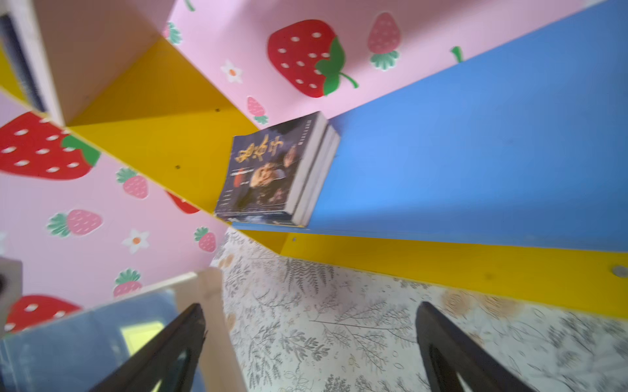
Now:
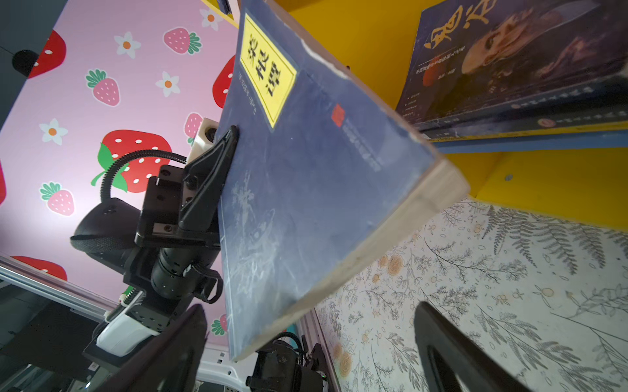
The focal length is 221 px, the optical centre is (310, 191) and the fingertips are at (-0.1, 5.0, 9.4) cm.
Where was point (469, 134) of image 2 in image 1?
[254, 221]
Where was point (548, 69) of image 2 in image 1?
[272, 199]
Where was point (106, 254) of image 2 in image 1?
out of view
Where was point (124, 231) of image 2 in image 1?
out of view
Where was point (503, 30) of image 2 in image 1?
[265, 169]
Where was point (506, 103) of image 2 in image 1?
[261, 212]
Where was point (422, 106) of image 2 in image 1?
[232, 200]
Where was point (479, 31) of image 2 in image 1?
[258, 163]
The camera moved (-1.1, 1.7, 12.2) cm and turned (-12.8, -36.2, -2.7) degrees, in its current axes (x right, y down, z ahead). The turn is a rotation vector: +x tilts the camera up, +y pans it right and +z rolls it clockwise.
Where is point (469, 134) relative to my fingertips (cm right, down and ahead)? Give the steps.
In image 1: (254, 221)
Lens distortion: small
With the camera's turn undone = (254, 221) rotated by (12.8, 36.2, 2.7) degrees = (400, 171)
Shift in x = 400 - 469 = -69 px
Pixels from centre = 400 - 310 = 90 px
Depth = (focal length × move right - pixels from centre × move ahead) / shift = (221 × (-1.1) - 90 × 12.2) / (-69) = (-243.1 - 1098) / (-69) = -1341.1 / (-69) = 19.4 cm
Right of the camera ≈ 14.0 cm
Down from the camera ≈ -4.7 cm
From the fingertips = (right, down, depth) - fingertips = (14.0, -4.7, 19.4) - (-0.1, 5.0, 9.4) = (14.1, -9.7, 10.0) cm
Would the fingertips close on that exact spot? no
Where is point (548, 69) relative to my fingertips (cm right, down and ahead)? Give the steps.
In image 1: (272, 199)
Lens distortion: small
With the camera's turn undone = (272, 199) rotated by (12.8, 36.2, 2.7) degrees = (422, 147)
Shift in x = 422 - 548 = -126 px
Pixels from centre = 422 - 310 = 112 px
Depth = (focal length × move right - pixels from centre × move ahead) / shift = (221 × (-1.1) - 112 × 12.2) / (-126) = (-243.1 - 1366.4) / (-126) = -1609.5 / (-126) = 12.8 cm
Right of the camera ≈ 13.8 cm
Down from the camera ≈ -6.6 cm
From the fingertips = (right, down, depth) - fingertips = (13.8, -6.6, 12.8) - (-0.1, 5.0, 9.4) = (13.9, -11.6, 3.4) cm
Would the fingertips close on that exact spot? no
